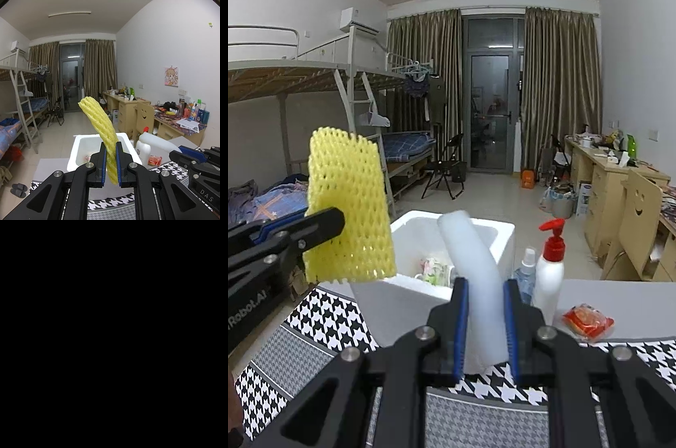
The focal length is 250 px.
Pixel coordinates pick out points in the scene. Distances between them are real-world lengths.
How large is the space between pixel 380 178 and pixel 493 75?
12.525ft

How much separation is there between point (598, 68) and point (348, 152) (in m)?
3.859

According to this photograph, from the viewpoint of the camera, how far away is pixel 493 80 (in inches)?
128.94

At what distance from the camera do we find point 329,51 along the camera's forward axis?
2.218m

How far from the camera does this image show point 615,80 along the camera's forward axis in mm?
2185

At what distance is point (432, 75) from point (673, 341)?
384.2 centimetres

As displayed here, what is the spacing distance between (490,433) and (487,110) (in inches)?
152.12

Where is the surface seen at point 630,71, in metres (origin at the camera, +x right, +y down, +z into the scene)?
(1.804, -1.630, 1.741)

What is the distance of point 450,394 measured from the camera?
270mm

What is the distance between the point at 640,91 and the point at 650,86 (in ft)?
0.746

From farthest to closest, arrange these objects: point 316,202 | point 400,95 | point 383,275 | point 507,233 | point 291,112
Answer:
point 400,95, point 291,112, point 507,233, point 383,275, point 316,202

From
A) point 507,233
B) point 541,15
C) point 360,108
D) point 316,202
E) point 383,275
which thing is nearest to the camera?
point 316,202

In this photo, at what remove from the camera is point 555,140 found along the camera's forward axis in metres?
2.766

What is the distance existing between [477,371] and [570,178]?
285.9 centimetres

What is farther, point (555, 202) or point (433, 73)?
point (433, 73)

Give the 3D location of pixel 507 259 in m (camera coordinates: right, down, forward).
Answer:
(0.075, 0.048, 0.326)

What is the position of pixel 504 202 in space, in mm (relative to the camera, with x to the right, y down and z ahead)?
(594, -245, 2788)

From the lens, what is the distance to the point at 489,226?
35.0cm

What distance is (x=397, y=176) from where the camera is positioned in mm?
3167

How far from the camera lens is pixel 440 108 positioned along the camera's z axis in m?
3.332

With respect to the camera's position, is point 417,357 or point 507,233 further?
point 507,233

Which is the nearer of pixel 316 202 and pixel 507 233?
pixel 316 202

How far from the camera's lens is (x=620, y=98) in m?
2.116
